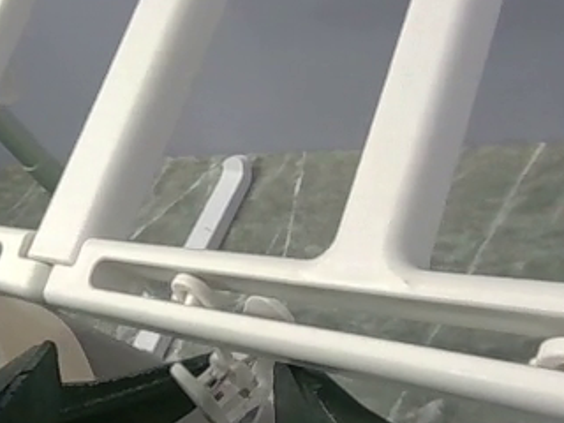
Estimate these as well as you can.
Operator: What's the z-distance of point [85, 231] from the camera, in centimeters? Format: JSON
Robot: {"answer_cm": 17.0}
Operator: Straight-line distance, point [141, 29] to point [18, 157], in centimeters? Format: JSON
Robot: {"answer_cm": 88.6}
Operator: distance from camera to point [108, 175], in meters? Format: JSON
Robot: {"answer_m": 0.178}
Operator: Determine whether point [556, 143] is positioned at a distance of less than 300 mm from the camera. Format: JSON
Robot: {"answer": false}
